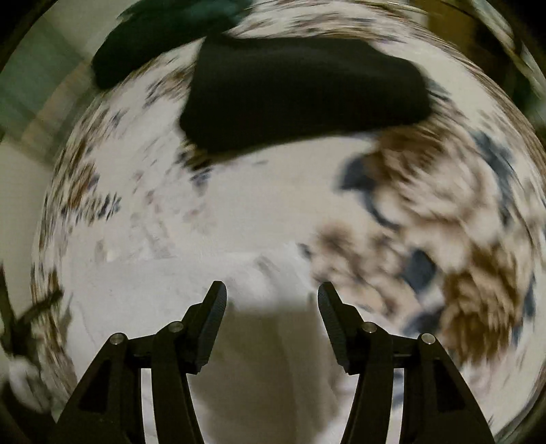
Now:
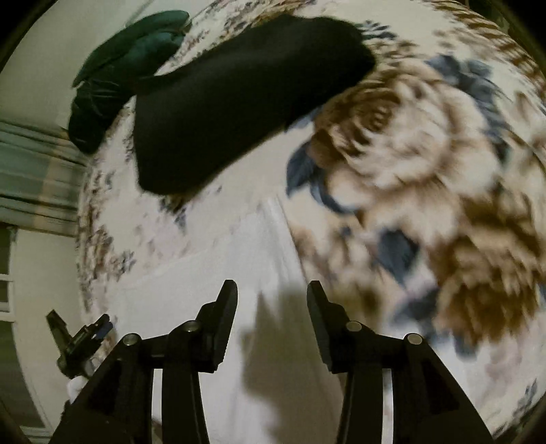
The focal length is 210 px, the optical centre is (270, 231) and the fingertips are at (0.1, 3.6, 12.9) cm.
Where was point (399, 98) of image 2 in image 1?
[446, 153]
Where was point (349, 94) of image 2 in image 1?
[409, 131]
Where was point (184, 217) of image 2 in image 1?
[207, 177]
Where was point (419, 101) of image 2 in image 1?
[459, 161]
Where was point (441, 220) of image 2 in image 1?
[456, 254]
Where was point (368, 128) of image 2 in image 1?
[418, 164]
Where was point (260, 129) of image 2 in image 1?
[323, 126]
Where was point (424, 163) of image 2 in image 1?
[453, 207]
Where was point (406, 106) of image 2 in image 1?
[450, 161]
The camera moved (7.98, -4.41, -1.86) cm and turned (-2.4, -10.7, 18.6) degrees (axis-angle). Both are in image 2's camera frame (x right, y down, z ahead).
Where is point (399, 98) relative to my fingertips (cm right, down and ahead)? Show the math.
Match in image 1: (446, 153)
Lens distortion: too large to triangulate
Depth ≈ 16.5 cm
Right of the camera ≈ 14.3 cm
Down from the camera ≈ -14.8 cm
From the fingertips = (right, down, depth) - fingertips = (14.3, -14.8, 16.5) - (0.1, 3.6, 12.9) = (14.2, -18.4, 3.6) cm
Between the fingers? no
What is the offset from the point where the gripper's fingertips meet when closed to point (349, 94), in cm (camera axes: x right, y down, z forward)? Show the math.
Match in image 1: (409, 131)
Lens distortion: too large to triangulate
Depth ≈ 20.0 cm
Right of the camera ≈ 9.5 cm
Down from the camera ≈ -16.6 cm
From the fingertips = (right, down, depth) - fingertips = (9.5, -16.6, 20.0) - (0.1, 3.6, 12.9) = (9.4, -20.2, 7.1) cm
Between the fingers? no
